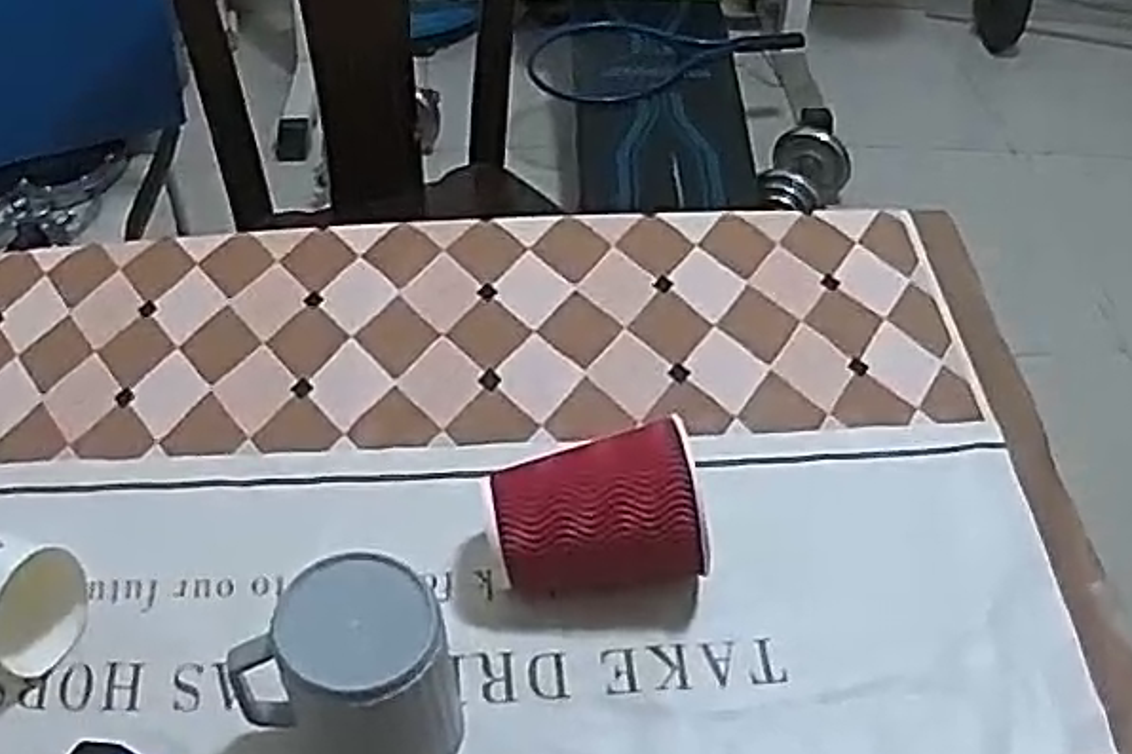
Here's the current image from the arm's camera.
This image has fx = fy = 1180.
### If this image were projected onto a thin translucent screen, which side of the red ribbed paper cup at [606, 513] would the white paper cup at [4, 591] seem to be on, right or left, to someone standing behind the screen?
Right.

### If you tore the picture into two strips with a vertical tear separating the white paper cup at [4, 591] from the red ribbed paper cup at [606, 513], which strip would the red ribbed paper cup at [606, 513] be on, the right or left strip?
Right.

